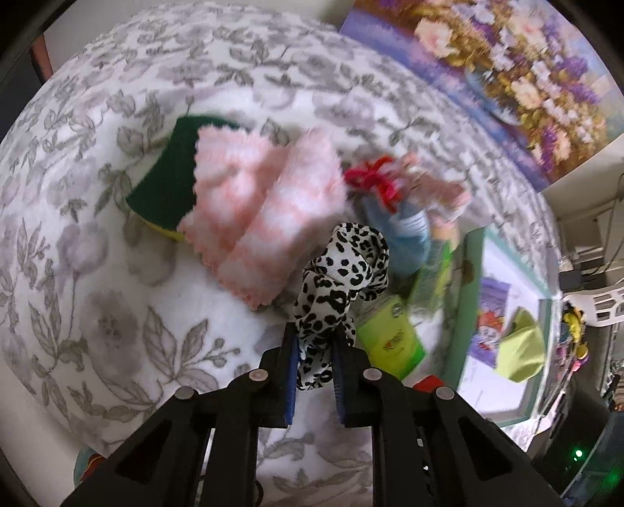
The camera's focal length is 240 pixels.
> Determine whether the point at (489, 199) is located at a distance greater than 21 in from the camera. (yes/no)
no
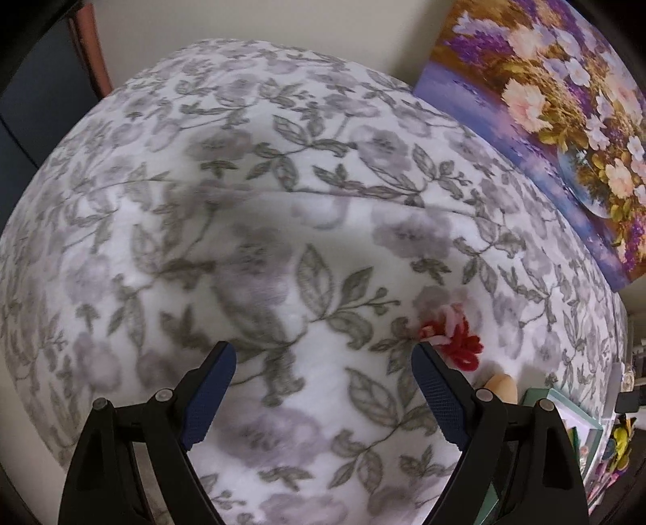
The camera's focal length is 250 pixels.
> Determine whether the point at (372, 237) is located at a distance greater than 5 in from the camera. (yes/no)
yes
